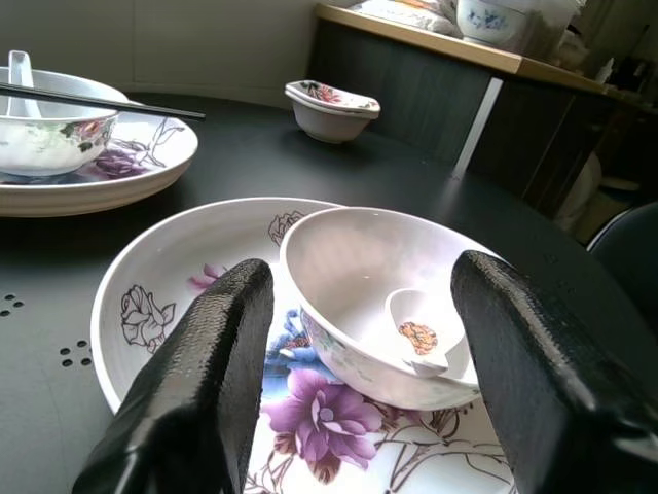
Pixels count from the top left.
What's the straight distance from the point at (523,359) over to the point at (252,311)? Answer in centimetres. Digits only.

4.8

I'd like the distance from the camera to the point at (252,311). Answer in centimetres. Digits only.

7.8

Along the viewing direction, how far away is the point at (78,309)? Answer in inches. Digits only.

8.0

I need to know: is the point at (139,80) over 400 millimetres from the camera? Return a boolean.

true

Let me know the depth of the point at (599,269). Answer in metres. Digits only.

0.396

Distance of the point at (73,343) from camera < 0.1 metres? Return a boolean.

false

